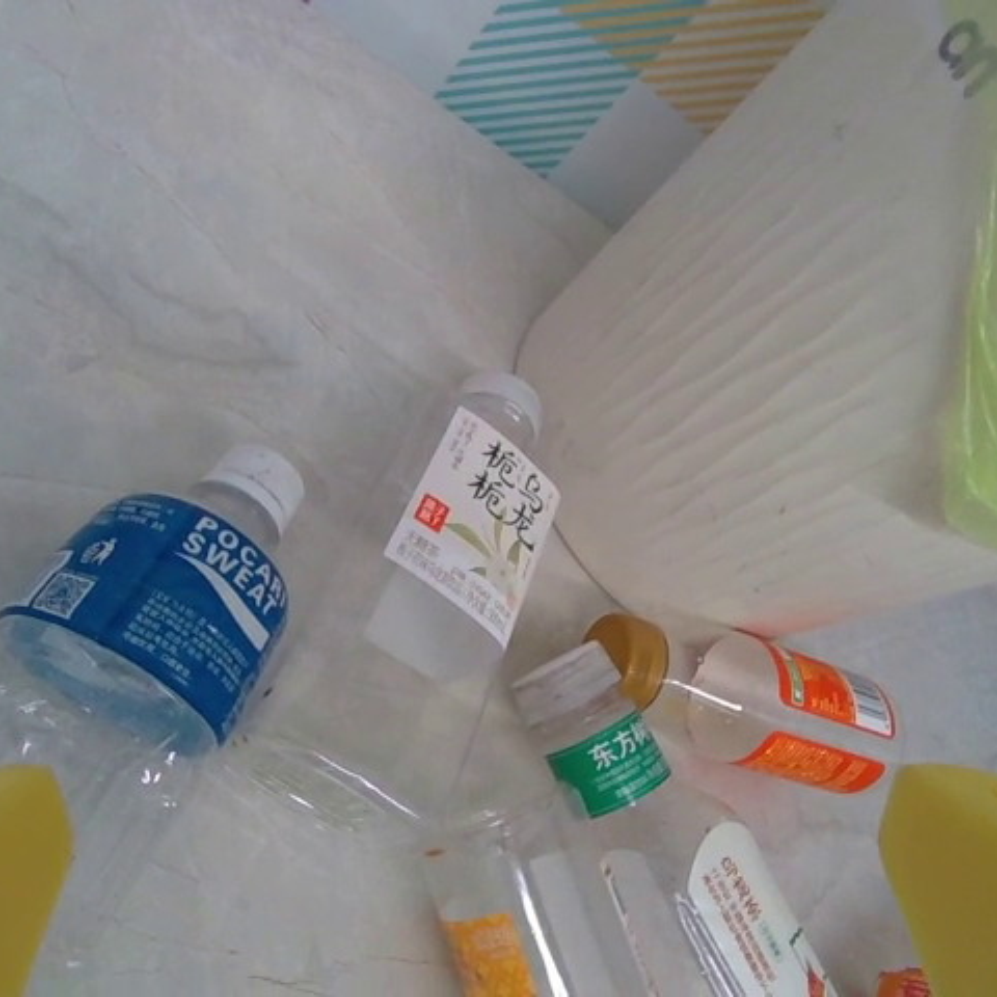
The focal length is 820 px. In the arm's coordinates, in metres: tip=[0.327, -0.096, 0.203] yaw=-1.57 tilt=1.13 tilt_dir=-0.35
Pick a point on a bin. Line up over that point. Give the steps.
Bin: at (748, 395)
Going straight down, the gripper lands at: (69, 925)
Gap right in the picture ≈ 0.162 m
Gap up in the picture ≈ 0.171 m
Picture right, in the arm's axes = (cos(yaw), sin(yaw)) = (cos(-1.57), sin(-1.57)) = (0.001, -1.000)
Picture up, in the arm's axes = (-sin(yaw), cos(yaw)) = (1.000, 0.001)
Move = gap right × picture right + gap up × picture up = 0.162 × (0.001, -1.000) + 0.171 × (1.000, 0.001) = (0.171, -0.162) m
Goal = tip + move = (0.327, -0.096) + (0.171, -0.162) = (0.498, -0.258) m
Distance to move = √(0.171² + (-0.162)²) = 0.236 m
Lined up before the move (within 0.02 m)? 0.236 ≥ 0.02, so no
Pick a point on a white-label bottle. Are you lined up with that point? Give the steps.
White-label bottle: at (476, 520)
Going straight down, the gripper lands at: (69, 925)
Gap right in the picture ≈ 0.095 m
Gap up in the picture ≈ 0.132 m
Picture right, in the arm's axes = (cos(yaw), sin(yaw)) = (cos(-1.57), sin(-1.57)) = (0.001, -1.000)
Picture up, in the arm's axes = (-sin(yaw), cos(yaw)) = (1.000, 0.001)
Move = gap right × picture right + gap up × picture up = 0.095 × (0.001, -1.000) + 0.132 × (1.000, 0.001) = (0.132, -0.095) m
Goal = tip + move = (0.327, -0.096) + (0.132, -0.095) = (0.459, -0.191) m
Distance to move = √(0.132² + (-0.095)²) = 0.163 m
Lined up (within 0.02 m)? 0.163 ≥ 0.02, so no
